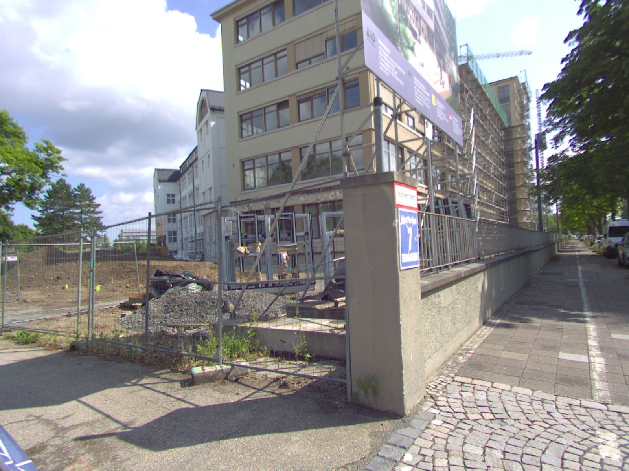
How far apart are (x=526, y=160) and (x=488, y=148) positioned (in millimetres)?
15442

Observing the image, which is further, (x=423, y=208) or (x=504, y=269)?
(x=423, y=208)

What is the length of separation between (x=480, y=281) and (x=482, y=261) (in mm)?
820

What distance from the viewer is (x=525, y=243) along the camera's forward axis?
1353 cm

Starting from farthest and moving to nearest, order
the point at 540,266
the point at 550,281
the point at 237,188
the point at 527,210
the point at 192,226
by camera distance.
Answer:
the point at 192,226 > the point at 527,210 > the point at 237,188 > the point at 540,266 > the point at 550,281

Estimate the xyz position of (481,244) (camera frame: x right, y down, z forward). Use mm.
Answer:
(3006, 163, 7160)

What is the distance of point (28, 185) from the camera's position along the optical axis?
73.5 feet

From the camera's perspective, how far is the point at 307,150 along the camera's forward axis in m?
5.30

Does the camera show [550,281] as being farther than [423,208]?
No

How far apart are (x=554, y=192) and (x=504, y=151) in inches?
1912

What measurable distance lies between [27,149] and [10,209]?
4.09 m

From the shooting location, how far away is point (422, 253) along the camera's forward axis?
3.49 m

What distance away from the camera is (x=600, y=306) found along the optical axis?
8.00 meters

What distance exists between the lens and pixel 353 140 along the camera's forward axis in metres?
5.09

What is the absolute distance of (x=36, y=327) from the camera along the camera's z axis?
352 inches

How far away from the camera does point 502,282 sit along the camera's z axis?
26.2 ft

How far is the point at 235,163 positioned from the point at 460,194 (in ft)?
71.9

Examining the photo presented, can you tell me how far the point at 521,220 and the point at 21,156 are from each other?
69.4 m

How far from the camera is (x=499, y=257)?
8.48 meters

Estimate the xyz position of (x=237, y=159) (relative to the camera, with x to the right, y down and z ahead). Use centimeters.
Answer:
(-634, -603, 3187)

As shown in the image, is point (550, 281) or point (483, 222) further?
point (550, 281)

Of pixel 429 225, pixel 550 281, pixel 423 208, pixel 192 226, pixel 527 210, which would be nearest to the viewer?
pixel 550 281

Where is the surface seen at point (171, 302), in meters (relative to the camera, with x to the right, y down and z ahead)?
(-3.62, 1.66, 9.84)
